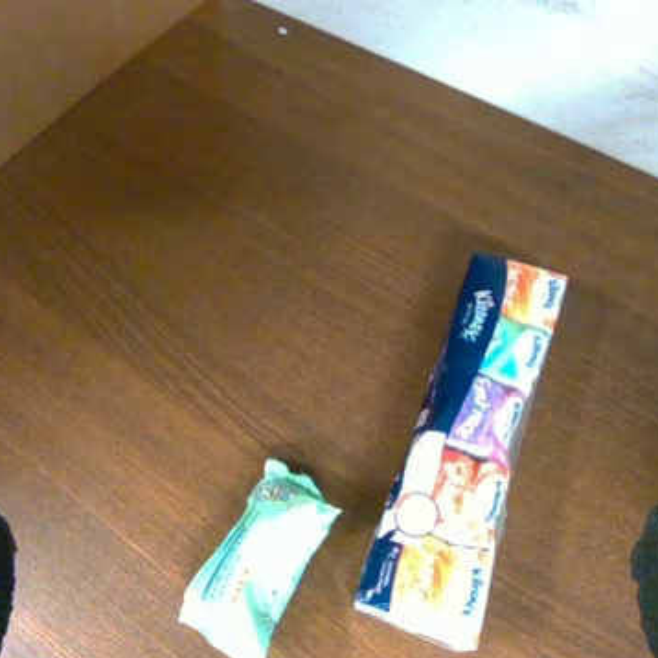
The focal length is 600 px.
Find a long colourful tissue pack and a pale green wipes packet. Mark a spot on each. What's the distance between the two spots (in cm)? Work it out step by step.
Long colourful tissue pack: at (432, 550), depth ≈ 35.6 cm
Pale green wipes packet: at (241, 587), depth ≈ 37.2 cm
Difference across the image ≈ 12.1 cm
Depth difference = 37.2 − 35.6 = 1.6 cm
Total distance = √(difference across the image² + depth difference²) = √(12.1² + 1.6²) = 12.2 cm
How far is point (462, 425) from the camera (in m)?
0.388
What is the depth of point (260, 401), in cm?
46.5
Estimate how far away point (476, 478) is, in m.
0.373
